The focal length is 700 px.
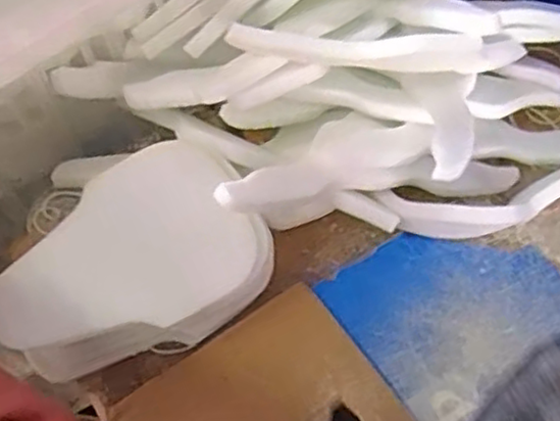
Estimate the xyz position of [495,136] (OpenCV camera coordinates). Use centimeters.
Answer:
(16.8, -5.8, 54.6)

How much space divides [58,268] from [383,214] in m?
0.218

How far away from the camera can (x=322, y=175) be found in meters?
0.470

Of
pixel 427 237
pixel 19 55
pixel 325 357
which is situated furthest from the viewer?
pixel 427 237

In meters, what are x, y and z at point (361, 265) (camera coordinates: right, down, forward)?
(0.059, 0.039, 0.508)

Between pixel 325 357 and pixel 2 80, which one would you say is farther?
pixel 325 357

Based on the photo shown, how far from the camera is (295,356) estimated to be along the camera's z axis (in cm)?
47.0

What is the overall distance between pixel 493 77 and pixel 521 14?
0.167ft

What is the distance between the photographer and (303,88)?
1.625 feet

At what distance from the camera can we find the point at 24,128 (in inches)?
21.21

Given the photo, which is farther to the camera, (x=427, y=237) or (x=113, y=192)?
(x=427, y=237)

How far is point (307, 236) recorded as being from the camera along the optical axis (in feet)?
1.713

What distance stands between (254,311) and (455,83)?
0.733 ft

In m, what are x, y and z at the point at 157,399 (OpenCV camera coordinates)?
(-0.079, 0.122, 0.457)

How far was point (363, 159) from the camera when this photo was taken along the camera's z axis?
1.600 feet

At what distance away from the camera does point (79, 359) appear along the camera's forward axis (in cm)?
46.2

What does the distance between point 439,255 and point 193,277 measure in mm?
187

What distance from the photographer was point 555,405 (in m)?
0.297

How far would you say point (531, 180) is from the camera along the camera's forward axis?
1.784ft

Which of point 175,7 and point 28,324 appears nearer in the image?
point 28,324

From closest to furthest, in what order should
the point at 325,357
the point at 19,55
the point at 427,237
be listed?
the point at 19,55
the point at 325,357
the point at 427,237

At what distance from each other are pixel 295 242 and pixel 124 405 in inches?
6.46
